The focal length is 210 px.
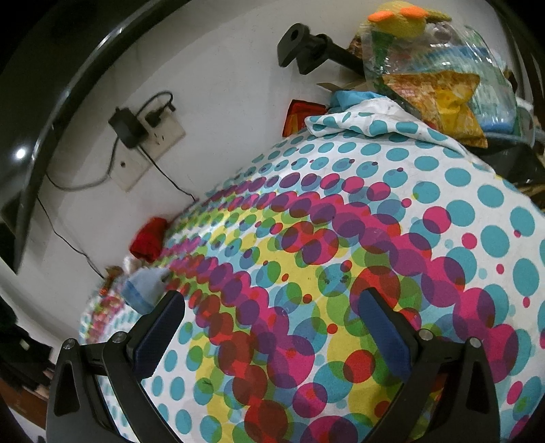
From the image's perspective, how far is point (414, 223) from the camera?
12.3 centimetres

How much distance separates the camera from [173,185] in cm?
36.3

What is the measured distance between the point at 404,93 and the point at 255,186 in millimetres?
229

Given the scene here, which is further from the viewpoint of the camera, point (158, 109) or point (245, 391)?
point (158, 109)

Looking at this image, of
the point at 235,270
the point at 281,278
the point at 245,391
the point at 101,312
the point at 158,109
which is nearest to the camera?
the point at 245,391

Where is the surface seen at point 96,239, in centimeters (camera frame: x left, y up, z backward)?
(42.8, -2.0, -38.3)

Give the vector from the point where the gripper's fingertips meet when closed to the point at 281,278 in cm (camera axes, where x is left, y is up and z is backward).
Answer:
(-0.7, 0.0, -3.3)

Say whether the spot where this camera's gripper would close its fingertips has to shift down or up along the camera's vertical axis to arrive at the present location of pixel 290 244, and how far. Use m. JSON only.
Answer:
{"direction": "up", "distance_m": 0.025}

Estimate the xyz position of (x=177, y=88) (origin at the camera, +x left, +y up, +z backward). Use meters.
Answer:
(0.153, 0.235, -0.260)

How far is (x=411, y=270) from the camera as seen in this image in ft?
0.347

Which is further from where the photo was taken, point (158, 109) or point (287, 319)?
point (158, 109)

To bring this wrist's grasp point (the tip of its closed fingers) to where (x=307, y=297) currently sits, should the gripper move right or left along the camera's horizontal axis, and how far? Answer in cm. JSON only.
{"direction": "right", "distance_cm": 2.4}

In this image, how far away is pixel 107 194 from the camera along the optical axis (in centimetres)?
33.2

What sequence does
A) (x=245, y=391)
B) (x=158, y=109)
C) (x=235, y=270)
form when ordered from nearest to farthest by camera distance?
1. (x=245, y=391)
2. (x=235, y=270)
3. (x=158, y=109)

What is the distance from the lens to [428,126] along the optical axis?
5.99 inches

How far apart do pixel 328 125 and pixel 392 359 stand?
0.887 ft

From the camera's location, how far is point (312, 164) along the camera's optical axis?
246 millimetres

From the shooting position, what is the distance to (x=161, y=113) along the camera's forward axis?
274 mm

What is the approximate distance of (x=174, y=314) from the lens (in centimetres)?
9.1

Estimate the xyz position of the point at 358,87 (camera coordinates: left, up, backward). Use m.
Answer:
(-0.139, 0.229, -0.256)

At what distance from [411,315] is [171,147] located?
39.3 cm

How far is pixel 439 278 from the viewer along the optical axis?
0.091 metres

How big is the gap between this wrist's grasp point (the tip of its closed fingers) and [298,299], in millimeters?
24

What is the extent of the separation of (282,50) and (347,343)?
354 millimetres

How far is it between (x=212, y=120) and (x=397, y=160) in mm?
289

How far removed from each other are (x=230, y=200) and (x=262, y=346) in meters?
0.222

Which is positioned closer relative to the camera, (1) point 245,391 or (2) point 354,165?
(1) point 245,391
